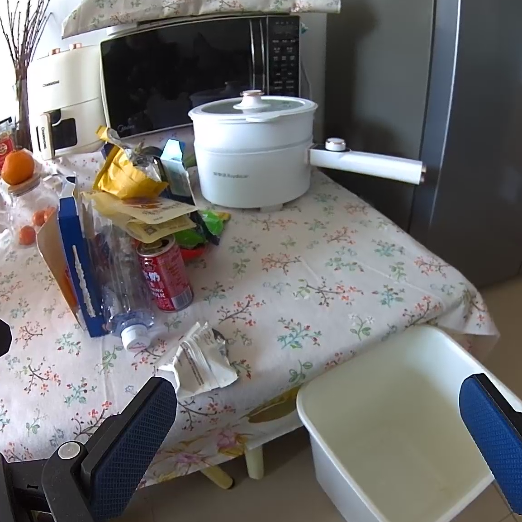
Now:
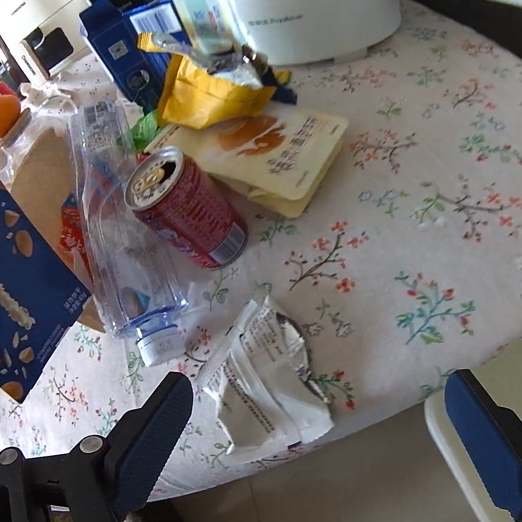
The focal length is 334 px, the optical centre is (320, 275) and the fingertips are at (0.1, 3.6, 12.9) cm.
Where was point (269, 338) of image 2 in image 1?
[207, 336]
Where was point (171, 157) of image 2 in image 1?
[166, 237]
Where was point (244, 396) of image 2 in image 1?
[190, 359]
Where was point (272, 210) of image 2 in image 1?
[212, 286]
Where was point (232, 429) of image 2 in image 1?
[180, 375]
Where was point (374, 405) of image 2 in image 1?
[262, 377]
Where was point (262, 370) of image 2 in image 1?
[203, 347]
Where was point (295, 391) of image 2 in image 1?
[219, 360]
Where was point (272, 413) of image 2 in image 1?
[204, 372]
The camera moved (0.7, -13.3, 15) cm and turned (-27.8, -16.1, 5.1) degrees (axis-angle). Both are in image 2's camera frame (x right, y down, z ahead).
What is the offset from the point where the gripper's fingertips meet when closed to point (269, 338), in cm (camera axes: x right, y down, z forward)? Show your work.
Match in image 1: (207, 336)
Lens distortion: small
Corrected for the turn = (207, 336) rotated by (27.8, 16.1, -5.1) degrees = (303, 176)
Disparity in y = 176 − 338 = -162 px
Pixels from centre = 176 − 275 = -99 px
Depth = (focal length × move down − pixels from centre × move ahead) / disparity = (334 × (-13.3) − (-99) × 15) / (-162) = (-4442.2 − (-1485)) / (-162) = -2957.2 / (-162) = 18.3 cm
Right of the camera = (x − centre x) × depth / focal length = (269 − 320) × 18.3 / 334 = -2.8 cm
Down from the camera = (y − centre y) × depth / focal length = (338 − 275) × 18.3 / 334 = 3.5 cm
From the fingertips = (right, down, depth) − fingertips = (-2.8, 3.5, 18.3) − (0.1, 3.6, 12.9) = (-2.9, -0.1, 5.4) cm
Is that point where the fingertips would close? no
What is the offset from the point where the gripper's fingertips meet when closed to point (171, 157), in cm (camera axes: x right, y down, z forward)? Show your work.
Match in image 1: (166, 237)
Lens distortion: too large to triangulate
Estimated depth ≈ 18.2 cm
Right of the camera ≈ -9.2 cm
Down from the camera ≈ -7.3 cm
From the fingertips = (right, down, depth) − fingertips = (-9.2, -7.3, 18.2) − (0.1, 3.6, 12.9) = (-9.3, -10.9, 5.3) cm
Is that point where the fingertips would close? no
